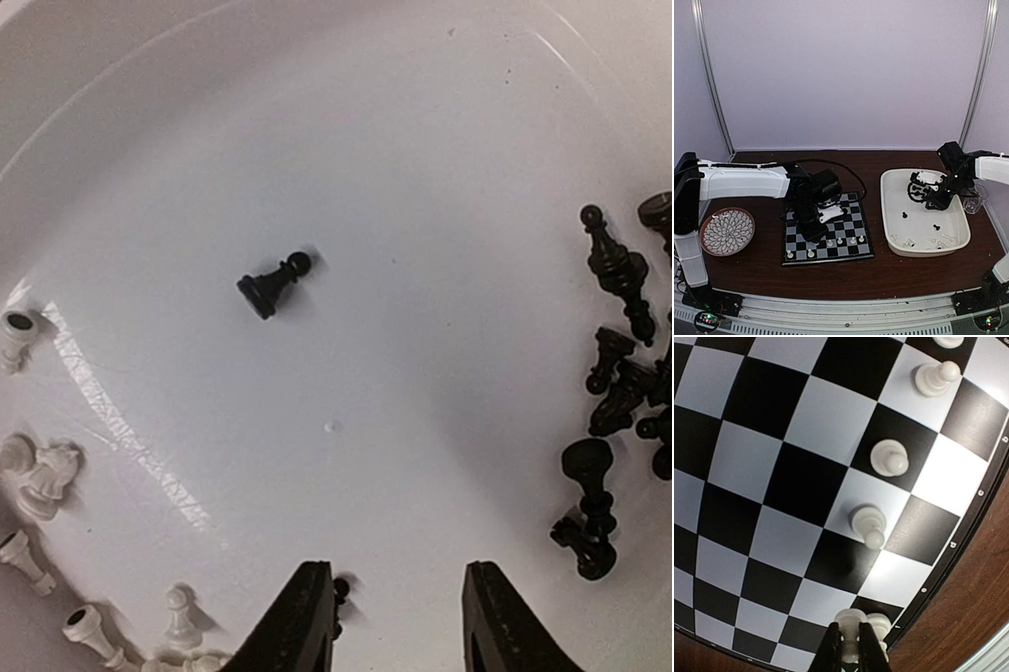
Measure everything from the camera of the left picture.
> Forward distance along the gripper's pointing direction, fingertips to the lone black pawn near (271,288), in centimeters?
8 centimeters
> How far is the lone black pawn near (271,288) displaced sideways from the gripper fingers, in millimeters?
left 39 millimeters
